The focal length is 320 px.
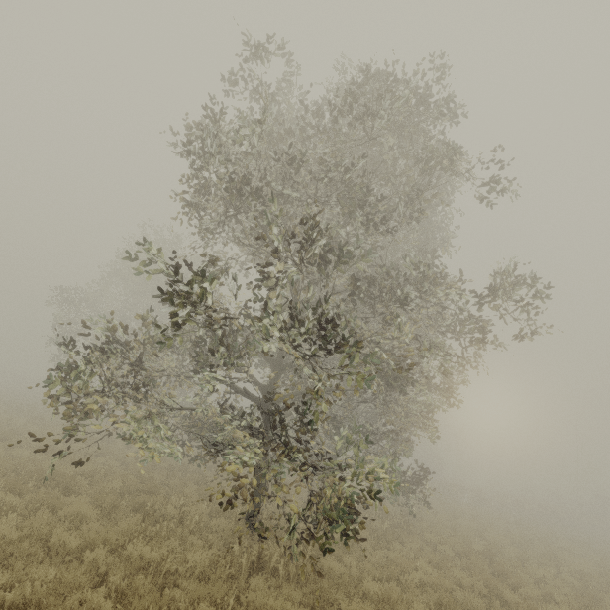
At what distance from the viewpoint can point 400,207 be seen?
27.5 feet

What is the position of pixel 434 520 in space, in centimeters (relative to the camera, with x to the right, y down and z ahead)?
(676, 1123, 1658)

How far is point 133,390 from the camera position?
807 cm

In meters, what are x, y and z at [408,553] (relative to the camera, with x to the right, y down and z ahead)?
(3.46, 8.26, 10.57)

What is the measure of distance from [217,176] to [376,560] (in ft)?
37.4

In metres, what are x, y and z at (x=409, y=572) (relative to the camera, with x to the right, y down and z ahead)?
(3.06, 7.83, 9.27)

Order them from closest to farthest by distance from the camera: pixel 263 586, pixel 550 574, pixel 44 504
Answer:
1. pixel 263 586
2. pixel 44 504
3. pixel 550 574

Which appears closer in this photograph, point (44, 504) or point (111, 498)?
point (44, 504)

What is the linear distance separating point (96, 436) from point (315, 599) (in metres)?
15.7

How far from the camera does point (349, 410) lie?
12.9 m

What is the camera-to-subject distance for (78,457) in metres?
11.9

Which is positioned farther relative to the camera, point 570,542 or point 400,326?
point 570,542

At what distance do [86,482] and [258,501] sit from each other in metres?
7.03

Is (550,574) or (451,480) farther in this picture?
(451,480)

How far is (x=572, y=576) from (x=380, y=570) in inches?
410

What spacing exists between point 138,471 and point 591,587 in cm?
1716

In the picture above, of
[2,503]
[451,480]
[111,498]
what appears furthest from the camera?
[451,480]

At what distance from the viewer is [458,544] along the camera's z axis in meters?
12.5

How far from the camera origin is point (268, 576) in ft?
22.8

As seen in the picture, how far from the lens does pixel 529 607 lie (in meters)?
7.88

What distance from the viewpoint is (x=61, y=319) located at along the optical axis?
2294 centimetres
